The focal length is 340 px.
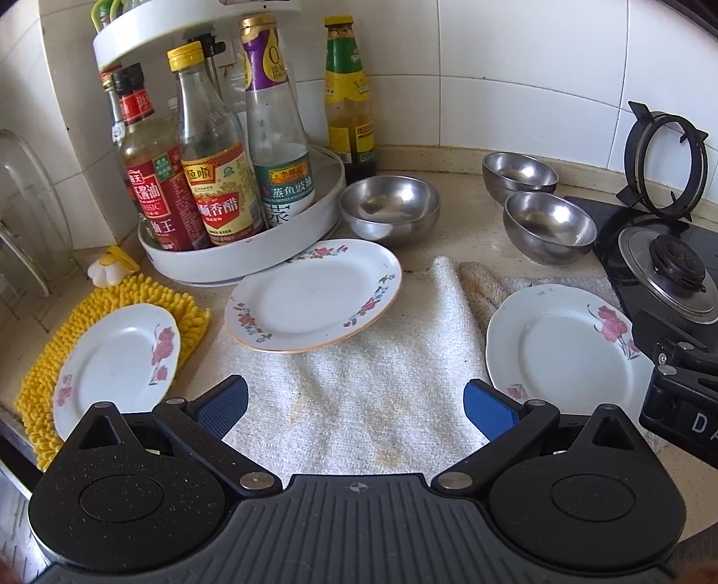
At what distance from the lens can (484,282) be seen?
302 mm

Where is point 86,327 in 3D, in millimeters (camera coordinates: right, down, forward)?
(-319, 30, 297)

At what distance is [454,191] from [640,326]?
386 millimetres

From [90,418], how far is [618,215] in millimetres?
598

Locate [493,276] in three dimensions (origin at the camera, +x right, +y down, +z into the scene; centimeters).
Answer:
(13.5, -2.5, 31.5)

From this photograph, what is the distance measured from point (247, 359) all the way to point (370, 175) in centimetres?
33.1

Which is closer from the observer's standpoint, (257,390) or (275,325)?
(257,390)

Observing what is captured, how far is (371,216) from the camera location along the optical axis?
14.21 inches

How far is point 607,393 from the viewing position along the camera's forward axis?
205 millimetres

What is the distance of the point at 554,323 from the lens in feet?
0.848

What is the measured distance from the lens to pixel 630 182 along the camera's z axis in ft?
1.281

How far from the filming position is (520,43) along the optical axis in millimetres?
329

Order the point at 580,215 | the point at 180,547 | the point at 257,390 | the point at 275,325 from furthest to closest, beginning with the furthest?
the point at 580,215 → the point at 275,325 → the point at 257,390 → the point at 180,547

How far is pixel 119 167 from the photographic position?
1.119ft

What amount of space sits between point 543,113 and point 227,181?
463 mm

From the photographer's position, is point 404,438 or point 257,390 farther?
point 257,390

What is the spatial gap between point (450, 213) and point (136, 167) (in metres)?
0.364

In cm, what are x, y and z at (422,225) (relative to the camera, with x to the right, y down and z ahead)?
(6.6, -7.8, 33.0)

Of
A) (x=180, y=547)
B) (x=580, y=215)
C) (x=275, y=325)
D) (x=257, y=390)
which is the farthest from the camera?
(x=580, y=215)

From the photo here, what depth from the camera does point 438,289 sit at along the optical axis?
293 millimetres

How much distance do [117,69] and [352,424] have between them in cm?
40.8

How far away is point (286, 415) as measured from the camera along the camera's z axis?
23.1 cm

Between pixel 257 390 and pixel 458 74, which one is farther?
pixel 458 74
